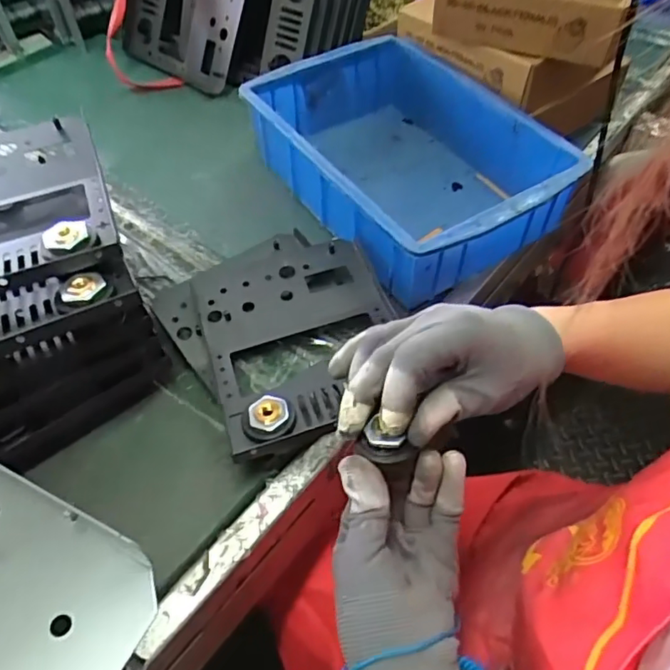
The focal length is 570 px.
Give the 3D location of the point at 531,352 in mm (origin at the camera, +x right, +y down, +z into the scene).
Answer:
(117, 10, 342)

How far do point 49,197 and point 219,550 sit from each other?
29.8cm

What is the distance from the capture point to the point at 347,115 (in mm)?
634

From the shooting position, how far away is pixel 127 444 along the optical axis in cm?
43.5

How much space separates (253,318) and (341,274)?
87 mm

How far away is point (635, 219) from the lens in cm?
77.7

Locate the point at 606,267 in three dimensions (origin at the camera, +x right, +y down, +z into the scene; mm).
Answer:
(381, -95, 805)

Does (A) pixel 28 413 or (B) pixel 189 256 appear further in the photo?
(B) pixel 189 256

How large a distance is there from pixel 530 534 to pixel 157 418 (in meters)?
0.31

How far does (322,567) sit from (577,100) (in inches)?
21.85

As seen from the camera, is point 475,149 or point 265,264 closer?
point 265,264

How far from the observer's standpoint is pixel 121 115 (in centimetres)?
69.7

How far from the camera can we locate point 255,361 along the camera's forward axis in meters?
0.47

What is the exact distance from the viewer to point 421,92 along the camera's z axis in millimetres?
633

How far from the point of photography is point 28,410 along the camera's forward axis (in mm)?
399

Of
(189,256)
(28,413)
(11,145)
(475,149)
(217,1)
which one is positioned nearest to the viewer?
(28,413)

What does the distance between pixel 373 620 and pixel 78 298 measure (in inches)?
10.35

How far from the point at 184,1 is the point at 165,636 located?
69.8 cm

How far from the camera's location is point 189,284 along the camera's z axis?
1.643ft

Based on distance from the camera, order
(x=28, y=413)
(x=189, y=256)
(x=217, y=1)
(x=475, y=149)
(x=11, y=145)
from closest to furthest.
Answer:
1. (x=28, y=413)
2. (x=11, y=145)
3. (x=189, y=256)
4. (x=475, y=149)
5. (x=217, y=1)

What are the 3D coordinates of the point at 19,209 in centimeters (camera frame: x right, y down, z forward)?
(-24.6, -9.8, 44.8)

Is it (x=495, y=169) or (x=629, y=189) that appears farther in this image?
(x=629, y=189)

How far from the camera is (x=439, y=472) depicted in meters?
0.34
